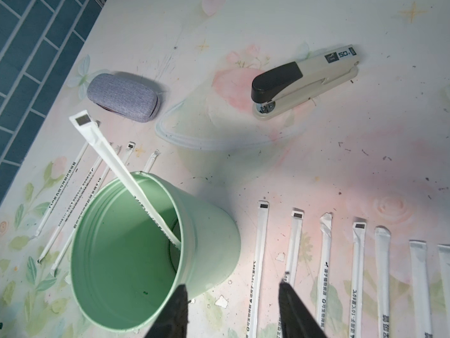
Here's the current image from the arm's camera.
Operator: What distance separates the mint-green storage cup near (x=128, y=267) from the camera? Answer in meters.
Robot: 0.222 m
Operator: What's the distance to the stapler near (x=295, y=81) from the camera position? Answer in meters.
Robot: 0.282 m
